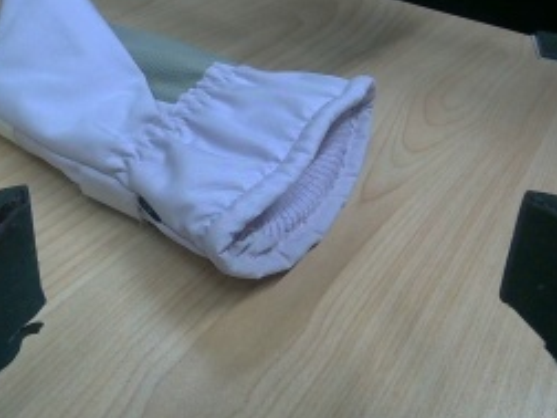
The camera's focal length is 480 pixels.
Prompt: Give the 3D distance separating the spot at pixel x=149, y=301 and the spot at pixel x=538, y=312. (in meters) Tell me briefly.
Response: About 0.105 meters.

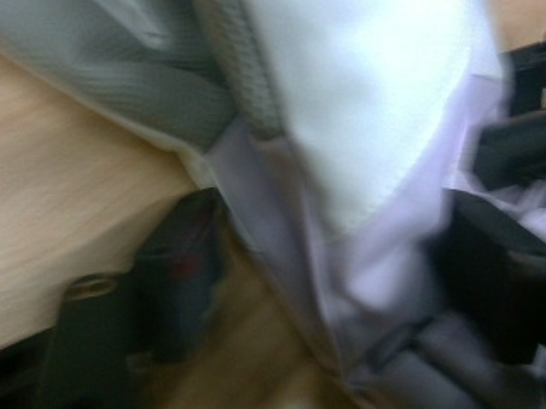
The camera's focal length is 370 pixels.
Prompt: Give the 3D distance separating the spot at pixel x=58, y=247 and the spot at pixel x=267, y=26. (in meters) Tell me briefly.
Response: About 0.075 meters.

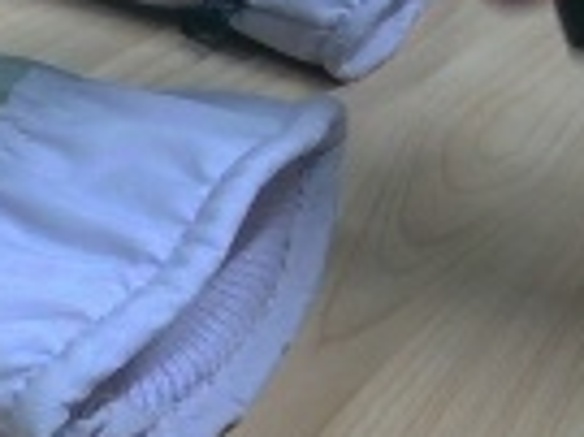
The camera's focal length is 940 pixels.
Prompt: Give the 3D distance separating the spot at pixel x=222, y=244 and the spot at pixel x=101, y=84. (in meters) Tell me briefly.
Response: About 0.054 meters.

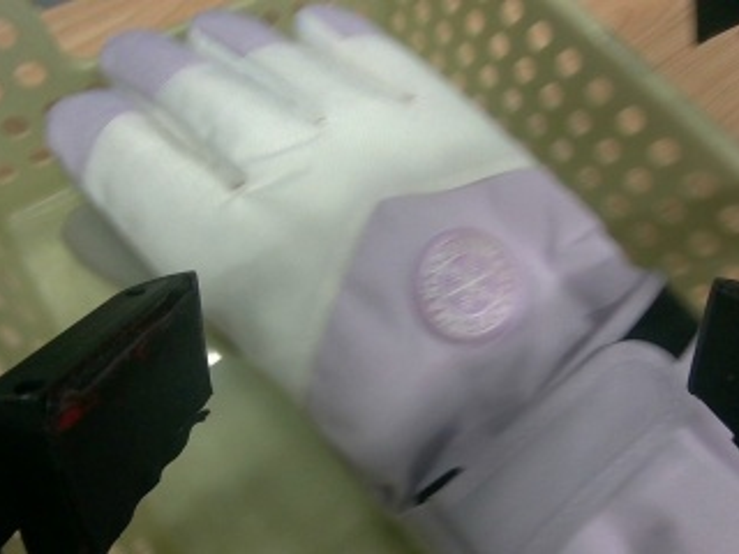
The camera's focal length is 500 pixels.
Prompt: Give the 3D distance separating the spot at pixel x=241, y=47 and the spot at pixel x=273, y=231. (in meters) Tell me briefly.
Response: About 0.069 meters.

